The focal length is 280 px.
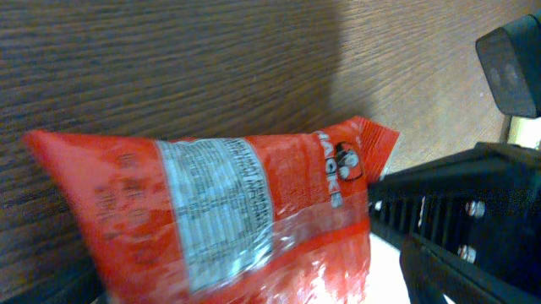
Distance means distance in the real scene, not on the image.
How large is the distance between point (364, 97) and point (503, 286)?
13.5cm

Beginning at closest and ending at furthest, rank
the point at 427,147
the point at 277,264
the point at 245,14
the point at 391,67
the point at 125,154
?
the point at 125,154, the point at 277,264, the point at 245,14, the point at 391,67, the point at 427,147

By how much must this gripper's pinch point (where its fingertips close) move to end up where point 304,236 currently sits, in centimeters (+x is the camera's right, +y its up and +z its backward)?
(1.4, 0.2, -0.9)

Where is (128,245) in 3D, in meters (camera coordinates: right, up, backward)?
(-0.035, -0.023, -0.068)

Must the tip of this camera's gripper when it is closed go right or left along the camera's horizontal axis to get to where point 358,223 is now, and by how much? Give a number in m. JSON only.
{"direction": "right", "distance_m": 0.040}

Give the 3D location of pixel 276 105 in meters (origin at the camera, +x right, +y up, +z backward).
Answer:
(0.003, 0.023, -0.135)

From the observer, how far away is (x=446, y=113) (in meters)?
0.259

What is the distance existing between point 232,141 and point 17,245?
0.229 feet

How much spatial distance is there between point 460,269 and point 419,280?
0.065 ft

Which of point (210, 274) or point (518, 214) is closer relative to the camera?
point (210, 274)

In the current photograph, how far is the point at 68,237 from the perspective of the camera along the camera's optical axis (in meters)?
0.086

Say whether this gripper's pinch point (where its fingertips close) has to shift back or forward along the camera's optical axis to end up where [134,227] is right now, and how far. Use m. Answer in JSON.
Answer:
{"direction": "back", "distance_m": 0.027}

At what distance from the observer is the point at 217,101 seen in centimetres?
11.5

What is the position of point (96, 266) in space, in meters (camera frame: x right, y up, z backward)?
(-0.047, -0.031, -0.073)

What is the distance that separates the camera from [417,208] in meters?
0.137

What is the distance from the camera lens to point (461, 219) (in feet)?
0.415

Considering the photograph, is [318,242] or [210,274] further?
[318,242]

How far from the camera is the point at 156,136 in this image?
3.99 inches

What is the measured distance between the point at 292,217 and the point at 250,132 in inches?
1.78

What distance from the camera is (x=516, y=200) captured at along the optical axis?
10.9cm

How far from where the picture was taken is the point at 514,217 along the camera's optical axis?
11.0 centimetres

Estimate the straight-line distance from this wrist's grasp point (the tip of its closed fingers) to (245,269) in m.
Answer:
0.012

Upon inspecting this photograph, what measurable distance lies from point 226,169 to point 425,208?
0.344ft

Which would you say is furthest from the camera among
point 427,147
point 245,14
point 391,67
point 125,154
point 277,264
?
point 427,147

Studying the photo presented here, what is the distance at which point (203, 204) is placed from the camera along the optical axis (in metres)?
0.079

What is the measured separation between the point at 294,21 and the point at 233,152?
0.277 ft

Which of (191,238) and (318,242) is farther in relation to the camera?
(318,242)
